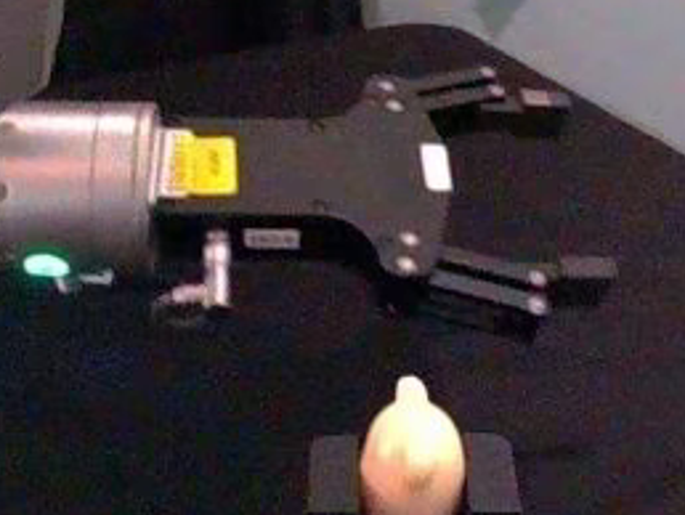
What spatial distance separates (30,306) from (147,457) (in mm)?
128

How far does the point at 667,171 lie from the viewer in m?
0.626

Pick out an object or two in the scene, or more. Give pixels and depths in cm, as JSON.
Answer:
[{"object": "beige handle", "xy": [412, 473], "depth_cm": 14.8}]

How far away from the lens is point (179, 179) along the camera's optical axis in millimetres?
343

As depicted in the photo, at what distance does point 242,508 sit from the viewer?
40.7 centimetres

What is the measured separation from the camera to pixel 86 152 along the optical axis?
330mm

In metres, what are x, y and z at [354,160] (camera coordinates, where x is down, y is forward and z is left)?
(-0.033, 0.353, -0.004)

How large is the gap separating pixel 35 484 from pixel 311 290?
169 millimetres

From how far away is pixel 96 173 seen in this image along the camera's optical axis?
12.96 inches

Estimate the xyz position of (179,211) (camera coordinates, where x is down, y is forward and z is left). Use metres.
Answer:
(-0.015, 0.336, 0.052)

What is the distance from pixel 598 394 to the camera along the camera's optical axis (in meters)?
0.462

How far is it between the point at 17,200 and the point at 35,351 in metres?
0.178

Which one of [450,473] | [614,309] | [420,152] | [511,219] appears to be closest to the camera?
[450,473]

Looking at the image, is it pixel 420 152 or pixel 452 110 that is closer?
pixel 420 152

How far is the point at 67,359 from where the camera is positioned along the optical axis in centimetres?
48.5

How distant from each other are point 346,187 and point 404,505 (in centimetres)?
20.4

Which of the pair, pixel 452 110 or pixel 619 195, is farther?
pixel 619 195

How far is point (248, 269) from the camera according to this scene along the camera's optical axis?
0.548 m
